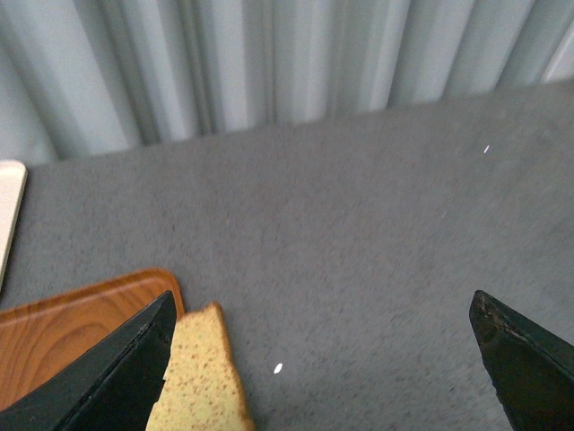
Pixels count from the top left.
Tell me the distance from the viewpoint to point (249, 277). Use cm. Answer: Roughly 38.9 cm.
Distance between point (438, 175) and point (350, 290) please
Use cm. Answer: I'd say 25.1 cm.
From the camera, how far is point (350, 290) (cm)? Answer: 37.9 cm or so.
between point (378, 199) and point (280, 360) which is further from camera Answer: Point (378, 199) lies farther out.
How much distance lies between point (249, 277) and point (6, 205), point to point (cm)? Answer: Around 34.4 cm.
Please tell me the depth of point (378, 172) as seen from the camera. Use cm. Answer: Maybe 52.5 cm.
